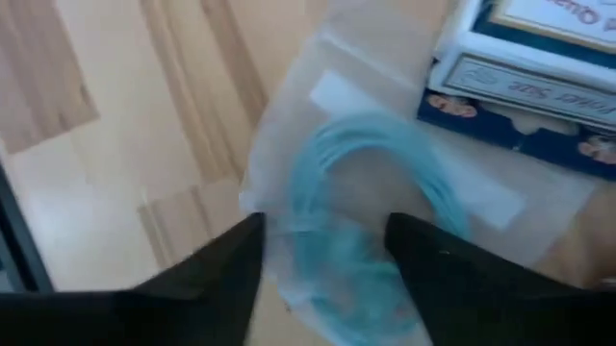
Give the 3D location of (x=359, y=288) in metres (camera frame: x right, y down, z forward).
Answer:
(0.021, 0.046, 0.124)

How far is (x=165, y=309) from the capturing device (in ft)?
0.139

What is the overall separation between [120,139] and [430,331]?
10.9cm

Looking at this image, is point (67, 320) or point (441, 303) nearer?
point (67, 320)

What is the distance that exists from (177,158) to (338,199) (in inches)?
2.39

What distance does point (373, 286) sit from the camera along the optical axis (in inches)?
4.86

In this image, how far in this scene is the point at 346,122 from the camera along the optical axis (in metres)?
0.116

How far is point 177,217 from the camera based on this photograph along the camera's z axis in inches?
4.07

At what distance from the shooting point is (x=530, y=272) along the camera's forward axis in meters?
0.065

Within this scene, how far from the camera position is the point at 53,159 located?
10.2 centimetres

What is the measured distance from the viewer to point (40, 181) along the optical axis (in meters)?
0.104

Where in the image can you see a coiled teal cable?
[371,206]

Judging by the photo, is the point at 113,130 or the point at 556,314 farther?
the point at 113,130

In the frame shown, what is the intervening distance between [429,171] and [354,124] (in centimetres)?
3.3

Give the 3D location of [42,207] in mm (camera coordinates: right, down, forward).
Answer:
(-90, 11, 105)

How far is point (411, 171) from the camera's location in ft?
0.388

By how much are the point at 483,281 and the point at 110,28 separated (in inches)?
4.79

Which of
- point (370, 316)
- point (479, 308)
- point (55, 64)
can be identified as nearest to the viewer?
point (479, 308)
